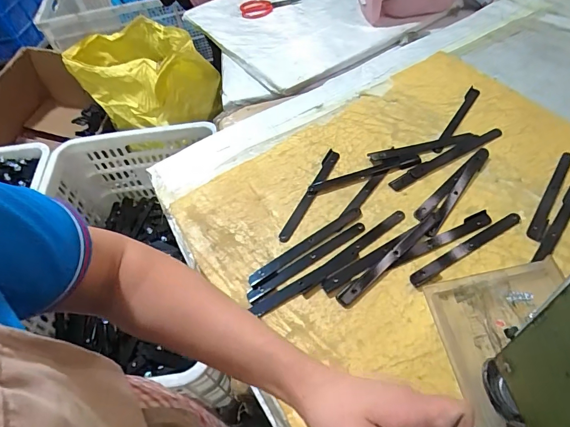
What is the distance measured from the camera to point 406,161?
2.268ft

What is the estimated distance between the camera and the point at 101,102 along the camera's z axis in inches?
45.79

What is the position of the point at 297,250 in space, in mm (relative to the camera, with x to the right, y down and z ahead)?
(21, 59, 617)

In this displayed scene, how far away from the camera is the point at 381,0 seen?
3.165 feet

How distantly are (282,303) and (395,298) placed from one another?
0.165m

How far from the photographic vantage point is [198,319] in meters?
0.342

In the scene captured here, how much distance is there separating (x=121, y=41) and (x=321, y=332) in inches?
45.67

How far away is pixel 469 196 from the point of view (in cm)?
63.1

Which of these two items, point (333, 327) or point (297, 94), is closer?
point (333, 327)

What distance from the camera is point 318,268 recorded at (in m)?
0.589

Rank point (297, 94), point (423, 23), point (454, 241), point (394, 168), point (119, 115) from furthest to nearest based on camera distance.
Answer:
1. point (119, 115)
2. point (423, 23)
3. point (297, 94)
4. point (394, 168)
5. point (454, 241)

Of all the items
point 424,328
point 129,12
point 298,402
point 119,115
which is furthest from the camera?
point 129,12

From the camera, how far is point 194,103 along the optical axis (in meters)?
1.116

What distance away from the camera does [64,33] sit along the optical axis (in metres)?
1.777

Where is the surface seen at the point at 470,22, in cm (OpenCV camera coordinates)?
(51.9, -53.3, 98.2)

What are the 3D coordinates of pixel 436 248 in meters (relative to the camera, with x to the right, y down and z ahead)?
(0.239, 0.054, 0.587)

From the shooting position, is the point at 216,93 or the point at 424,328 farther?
the point at 216,93

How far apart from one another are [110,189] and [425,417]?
1.064 meters

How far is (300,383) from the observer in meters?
0.312

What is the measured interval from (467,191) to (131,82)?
3.142 feet

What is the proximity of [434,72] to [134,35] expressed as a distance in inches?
38.67

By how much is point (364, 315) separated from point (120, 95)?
38.58 inches

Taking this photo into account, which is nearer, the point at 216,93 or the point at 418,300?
the point at 418,300
